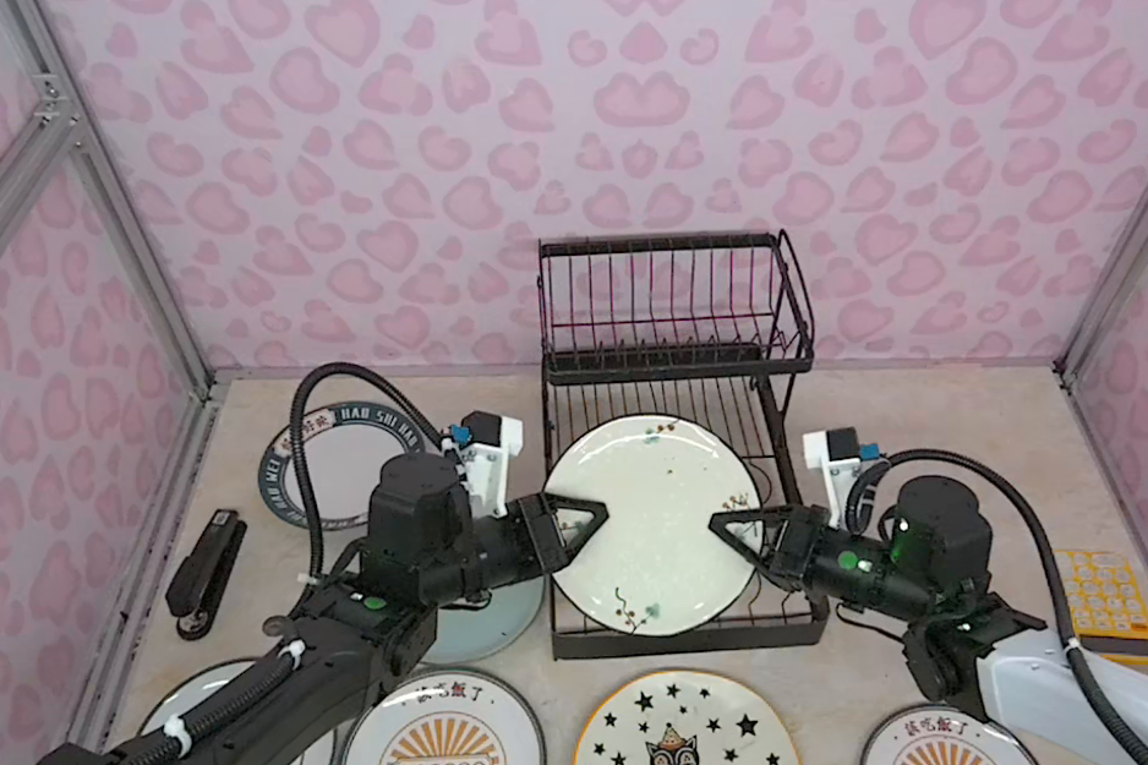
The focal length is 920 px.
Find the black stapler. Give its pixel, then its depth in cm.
(195, 594), 96.9 cm
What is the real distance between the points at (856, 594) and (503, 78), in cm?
63.6
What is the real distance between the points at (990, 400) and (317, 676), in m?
0.97
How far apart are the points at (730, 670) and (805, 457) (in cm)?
27.5
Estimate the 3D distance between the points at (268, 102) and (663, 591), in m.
0.67
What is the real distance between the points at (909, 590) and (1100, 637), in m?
0.39
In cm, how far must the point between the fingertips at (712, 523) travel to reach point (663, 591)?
7.7
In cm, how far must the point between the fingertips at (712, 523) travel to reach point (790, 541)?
7.9
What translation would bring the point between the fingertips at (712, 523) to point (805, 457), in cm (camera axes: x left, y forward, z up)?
-7.7, -2.6, 5.9
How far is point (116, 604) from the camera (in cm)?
106.9
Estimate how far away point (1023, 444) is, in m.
1.15
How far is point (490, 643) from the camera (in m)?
0.95
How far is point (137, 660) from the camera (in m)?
0.99
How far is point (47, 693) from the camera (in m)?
0.95
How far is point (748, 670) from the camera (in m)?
0.96
